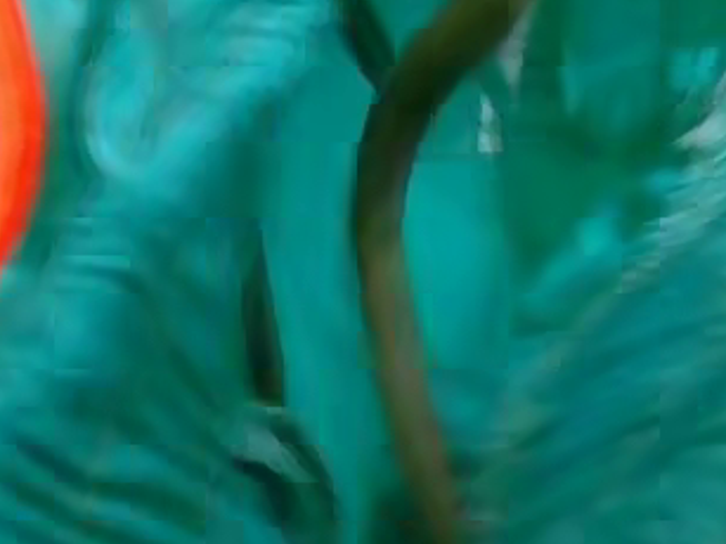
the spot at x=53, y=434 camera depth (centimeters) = 6.4
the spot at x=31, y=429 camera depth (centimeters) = 6.3
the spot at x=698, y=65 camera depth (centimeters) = 10.1
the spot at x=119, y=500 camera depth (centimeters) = 6.5
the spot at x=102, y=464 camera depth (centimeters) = 6.5
